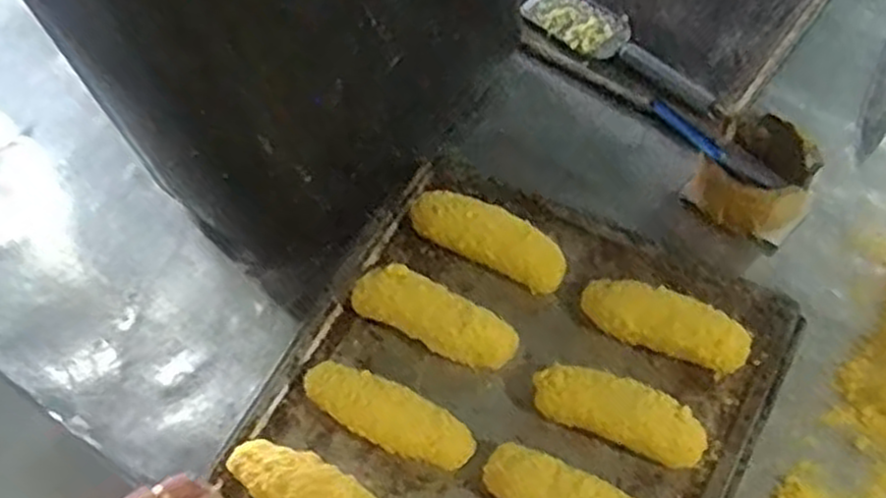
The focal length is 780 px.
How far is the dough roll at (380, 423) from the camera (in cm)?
56.0
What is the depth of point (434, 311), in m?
0.578
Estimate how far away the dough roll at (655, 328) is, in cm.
58.8
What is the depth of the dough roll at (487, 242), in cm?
61.9
